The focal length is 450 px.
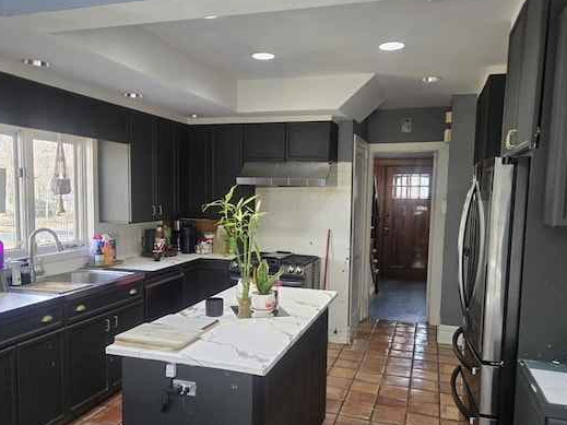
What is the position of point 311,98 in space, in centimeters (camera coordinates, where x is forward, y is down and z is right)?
(416, -103, 26)

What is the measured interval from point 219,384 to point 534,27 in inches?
81.8

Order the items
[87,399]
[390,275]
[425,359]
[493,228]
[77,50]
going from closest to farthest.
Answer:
[493,228]
[77,50]
[87,399]
[425,359]
[390,275]

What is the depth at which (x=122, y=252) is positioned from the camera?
4.39 metres

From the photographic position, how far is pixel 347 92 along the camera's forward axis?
4.04 metres

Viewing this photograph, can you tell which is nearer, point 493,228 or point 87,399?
point 493,228

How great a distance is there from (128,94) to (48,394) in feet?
7.37

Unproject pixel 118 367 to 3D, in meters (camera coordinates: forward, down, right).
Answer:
(3.40, 1.18, -1.25)

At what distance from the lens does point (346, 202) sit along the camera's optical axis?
4761mm

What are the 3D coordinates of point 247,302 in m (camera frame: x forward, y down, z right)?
(2.41, 0.48, -0.19)

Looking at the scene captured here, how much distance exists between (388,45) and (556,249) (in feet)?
5.95

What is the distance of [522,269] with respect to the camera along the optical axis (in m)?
2.07

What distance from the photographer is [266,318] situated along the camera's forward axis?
2.42 metres

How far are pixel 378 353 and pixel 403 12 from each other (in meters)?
3.14

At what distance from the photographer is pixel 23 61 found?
8.97 ft

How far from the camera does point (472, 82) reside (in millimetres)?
4128

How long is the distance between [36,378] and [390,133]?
4.33 m

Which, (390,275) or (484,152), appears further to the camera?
(390,275)

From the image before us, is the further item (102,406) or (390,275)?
(390,275)

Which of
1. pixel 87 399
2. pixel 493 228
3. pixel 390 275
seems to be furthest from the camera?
pixel 390 275

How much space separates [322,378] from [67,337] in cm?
170

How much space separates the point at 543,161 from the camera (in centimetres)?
199

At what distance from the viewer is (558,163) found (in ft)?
5.95
